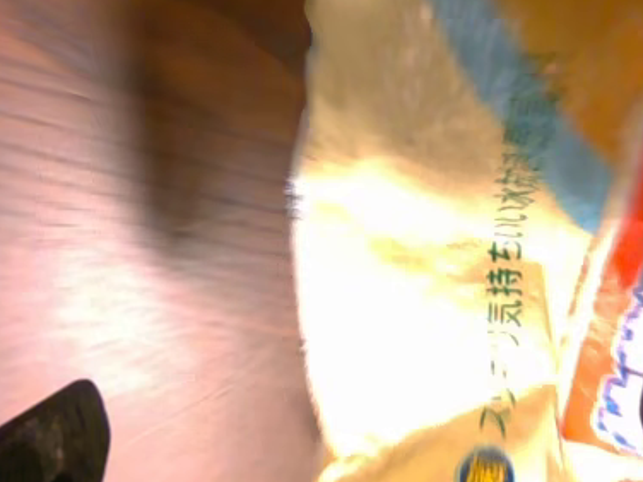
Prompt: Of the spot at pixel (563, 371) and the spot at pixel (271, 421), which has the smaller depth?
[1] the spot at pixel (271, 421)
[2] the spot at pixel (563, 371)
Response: [2]

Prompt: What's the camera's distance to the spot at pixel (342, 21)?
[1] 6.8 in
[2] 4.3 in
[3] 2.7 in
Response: [2]

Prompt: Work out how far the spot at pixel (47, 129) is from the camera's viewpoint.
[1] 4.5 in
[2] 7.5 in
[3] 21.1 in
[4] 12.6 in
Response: [1]

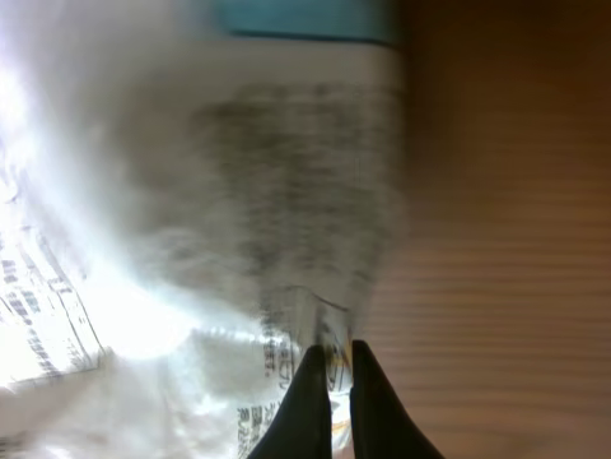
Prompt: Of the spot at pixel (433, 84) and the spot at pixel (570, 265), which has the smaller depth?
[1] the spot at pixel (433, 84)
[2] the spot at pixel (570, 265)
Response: [1]

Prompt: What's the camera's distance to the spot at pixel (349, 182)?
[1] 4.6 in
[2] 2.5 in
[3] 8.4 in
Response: [1]

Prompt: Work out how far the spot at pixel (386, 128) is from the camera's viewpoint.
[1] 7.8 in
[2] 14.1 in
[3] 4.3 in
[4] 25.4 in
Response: [3]

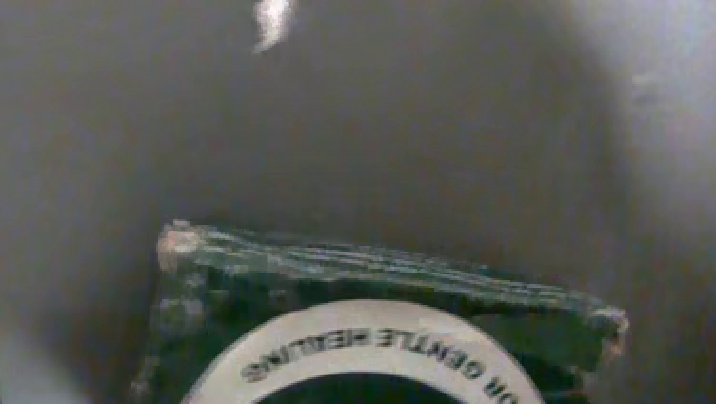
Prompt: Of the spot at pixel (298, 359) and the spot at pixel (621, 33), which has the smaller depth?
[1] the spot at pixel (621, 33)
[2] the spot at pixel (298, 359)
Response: [2]

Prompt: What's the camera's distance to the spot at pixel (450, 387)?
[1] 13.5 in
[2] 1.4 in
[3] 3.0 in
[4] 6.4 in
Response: [3]

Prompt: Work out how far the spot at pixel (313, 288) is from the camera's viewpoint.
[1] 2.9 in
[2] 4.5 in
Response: [1]

